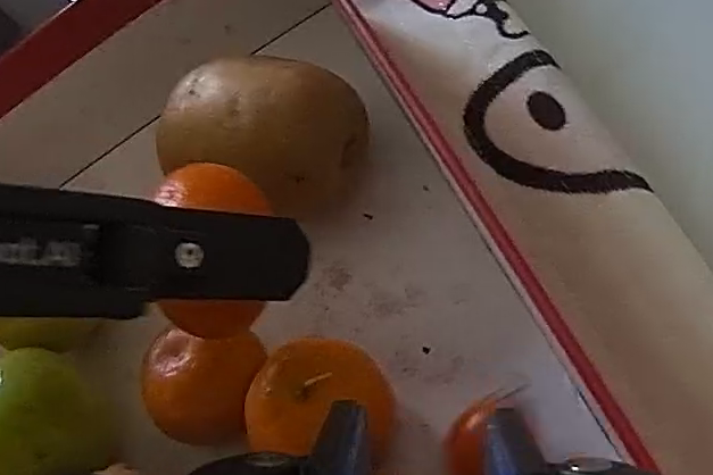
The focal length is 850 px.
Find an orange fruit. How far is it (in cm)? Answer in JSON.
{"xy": [312, 372], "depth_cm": 21.2}
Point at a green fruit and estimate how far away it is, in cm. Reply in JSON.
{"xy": [34, 423], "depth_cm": 22.1}
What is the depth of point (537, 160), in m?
0.25
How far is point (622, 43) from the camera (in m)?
0.29
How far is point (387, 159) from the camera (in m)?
0.27
